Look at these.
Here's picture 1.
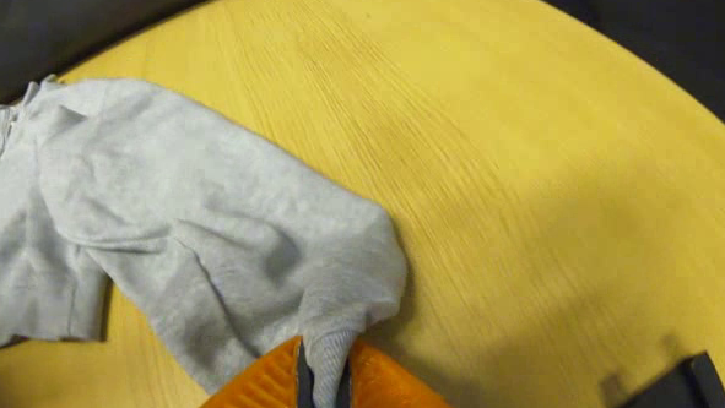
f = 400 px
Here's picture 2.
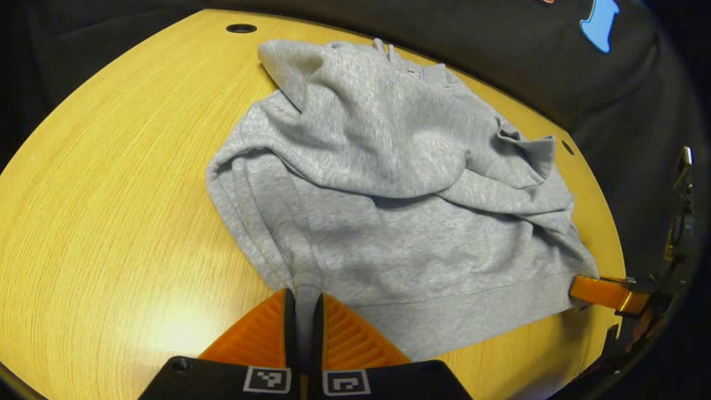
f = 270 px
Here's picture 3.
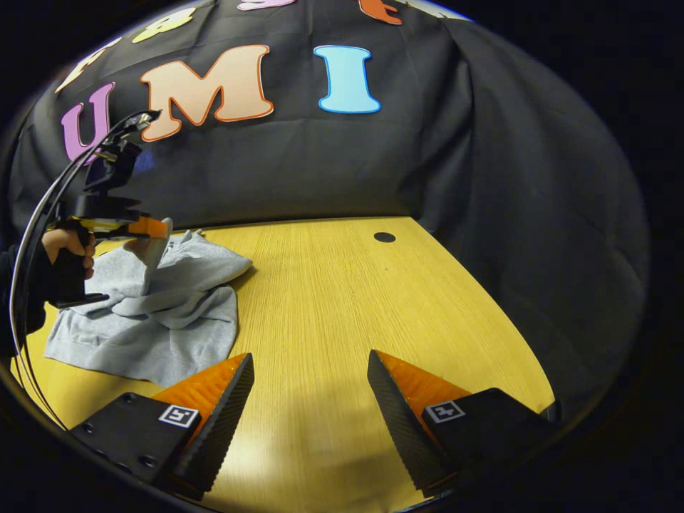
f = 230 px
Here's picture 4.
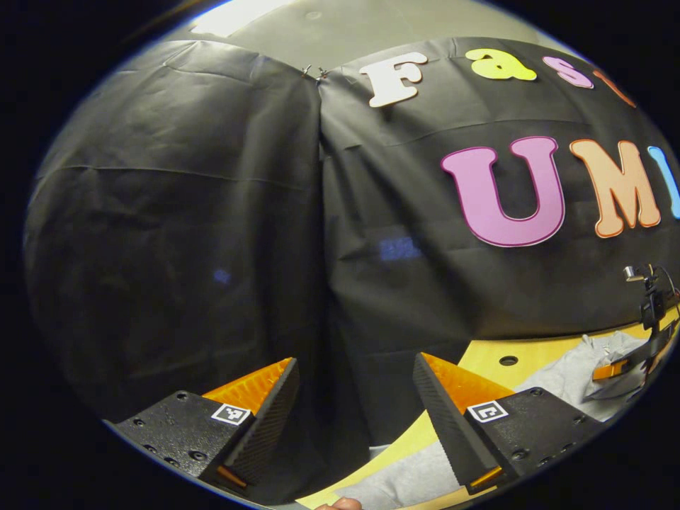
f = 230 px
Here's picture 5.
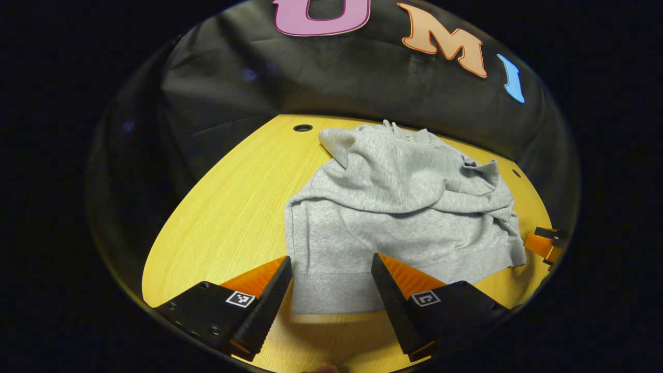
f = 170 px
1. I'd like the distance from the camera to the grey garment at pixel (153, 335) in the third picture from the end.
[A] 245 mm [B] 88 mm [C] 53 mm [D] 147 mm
A
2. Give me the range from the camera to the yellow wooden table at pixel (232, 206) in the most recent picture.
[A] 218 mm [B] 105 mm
A
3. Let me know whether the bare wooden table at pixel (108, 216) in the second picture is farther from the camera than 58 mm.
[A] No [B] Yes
B
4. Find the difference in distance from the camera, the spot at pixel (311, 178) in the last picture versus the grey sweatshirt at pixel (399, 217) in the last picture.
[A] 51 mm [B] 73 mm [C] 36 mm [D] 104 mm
A
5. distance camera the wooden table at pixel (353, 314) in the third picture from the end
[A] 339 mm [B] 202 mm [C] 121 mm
A
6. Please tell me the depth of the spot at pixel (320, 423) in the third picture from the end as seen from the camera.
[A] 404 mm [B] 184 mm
B
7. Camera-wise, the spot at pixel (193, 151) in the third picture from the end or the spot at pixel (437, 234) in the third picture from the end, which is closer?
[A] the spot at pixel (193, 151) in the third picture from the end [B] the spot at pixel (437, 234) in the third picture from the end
A
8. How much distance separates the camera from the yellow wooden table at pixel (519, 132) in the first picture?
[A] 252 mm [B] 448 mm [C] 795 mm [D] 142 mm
A
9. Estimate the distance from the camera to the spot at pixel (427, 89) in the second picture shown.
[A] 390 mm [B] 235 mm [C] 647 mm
B
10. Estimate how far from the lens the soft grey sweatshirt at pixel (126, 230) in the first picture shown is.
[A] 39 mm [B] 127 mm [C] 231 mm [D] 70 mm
C
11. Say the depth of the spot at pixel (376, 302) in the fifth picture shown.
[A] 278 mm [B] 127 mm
B
